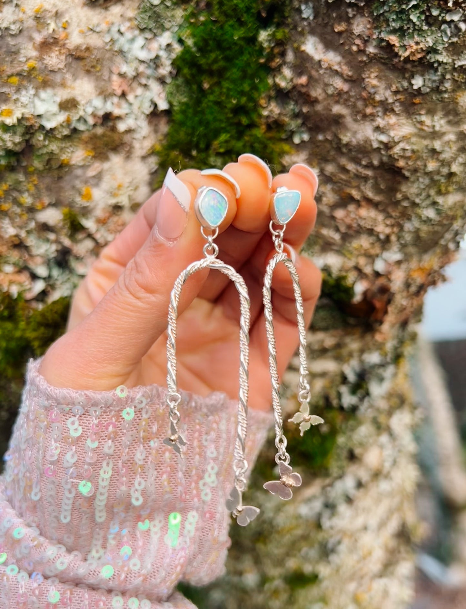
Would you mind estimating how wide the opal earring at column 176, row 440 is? 2 cm
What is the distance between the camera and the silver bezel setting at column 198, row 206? 17 cm
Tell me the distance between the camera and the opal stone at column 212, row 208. 17 cm
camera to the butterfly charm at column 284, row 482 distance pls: 18 cm
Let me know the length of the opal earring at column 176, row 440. 8 cm
